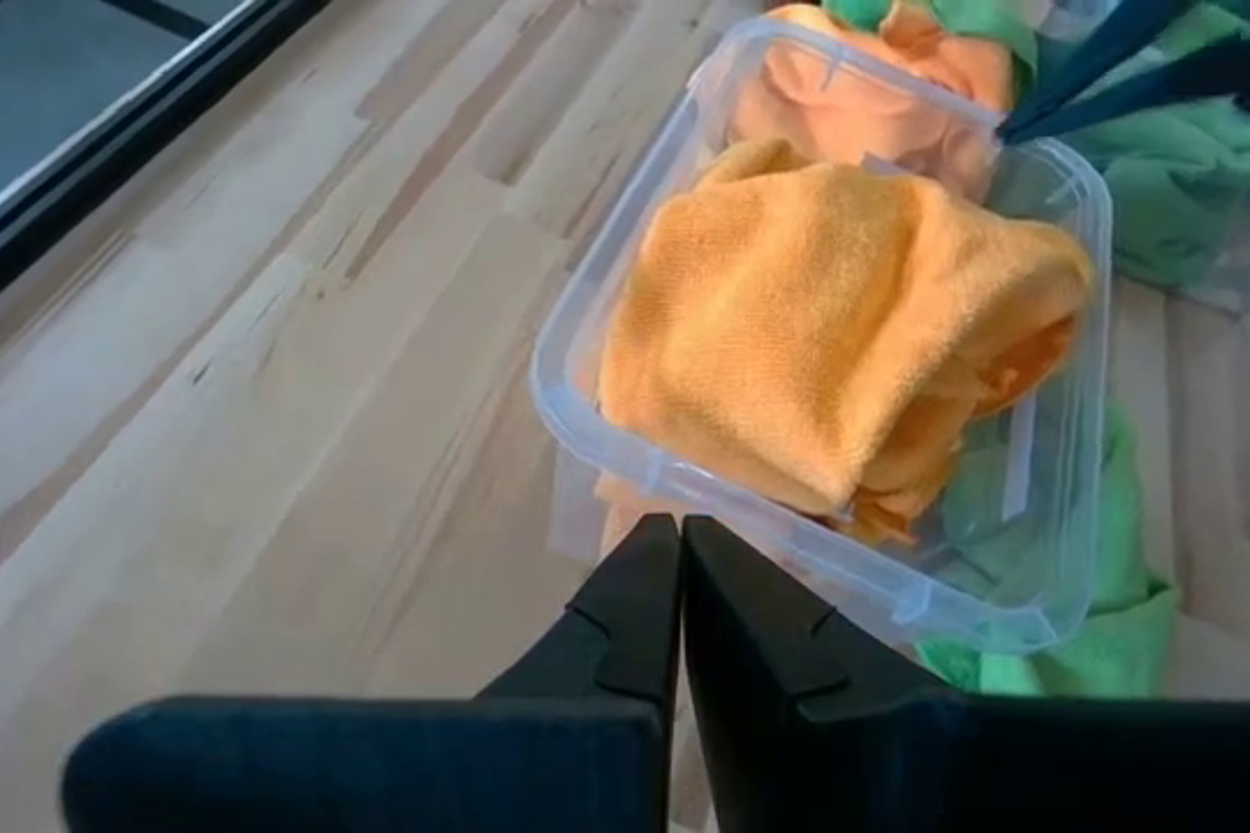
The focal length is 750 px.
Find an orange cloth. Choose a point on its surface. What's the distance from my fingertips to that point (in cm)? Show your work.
Where the fingertips would meet: pixel (685, 554), depth ≈ 11.0 cm
Orange cloth: pixel (846, 315), depth ≈ 24.2 cm
Forward = object depth - fingertip depth = 24.2 - 11.0 = 13.2 cm
Right of the fingertips ≈ 6.4 cm
Down from the fingertips ≈ -5.4 cm
Straight-line distance = sqrt(forward^2 + right^2 + down^2) = sqrt(13.2^2 + 6.4^2 + (-5.4)^2) = 15.6 cm
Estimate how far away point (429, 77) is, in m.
0.50
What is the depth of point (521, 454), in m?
0.38
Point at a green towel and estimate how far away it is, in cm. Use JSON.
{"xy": [1107, 662], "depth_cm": 33.8}
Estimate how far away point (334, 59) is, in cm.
49.1
